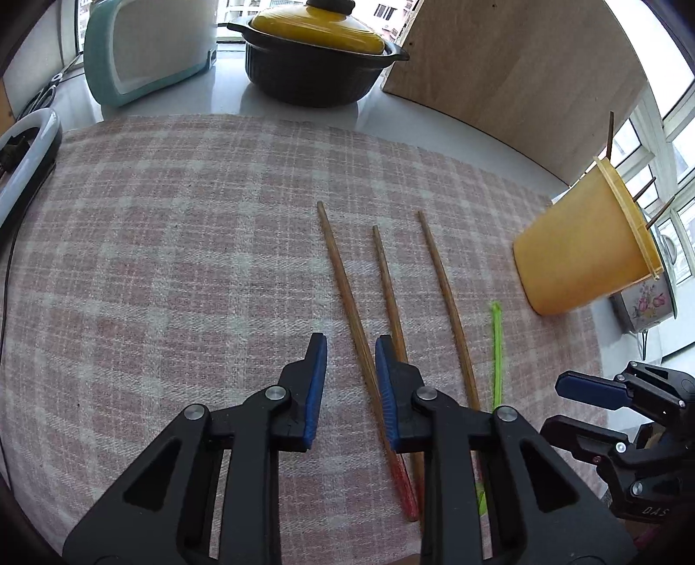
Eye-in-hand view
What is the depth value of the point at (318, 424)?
Approximately 126 mm.
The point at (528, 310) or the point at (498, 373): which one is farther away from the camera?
The point at (528, 310), it's more distant.
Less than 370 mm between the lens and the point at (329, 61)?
yes
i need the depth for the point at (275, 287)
That's 150 mm.
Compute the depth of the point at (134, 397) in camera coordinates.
Approximately 97 mm.
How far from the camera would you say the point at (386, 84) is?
Somewhere near 298 mm.
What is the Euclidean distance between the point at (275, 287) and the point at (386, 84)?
It comes to 322 mm.
